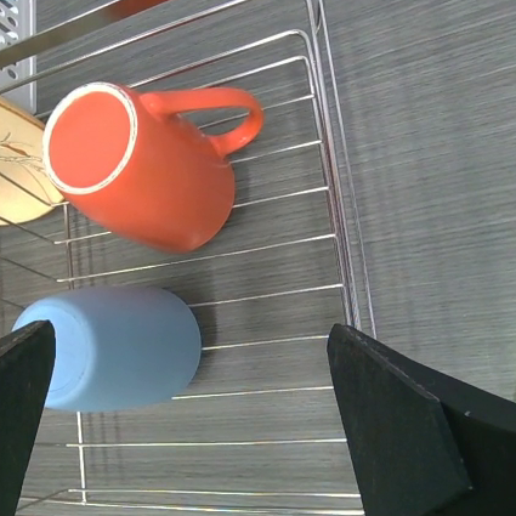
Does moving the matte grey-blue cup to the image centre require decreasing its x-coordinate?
no
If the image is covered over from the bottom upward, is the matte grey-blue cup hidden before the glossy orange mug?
yes
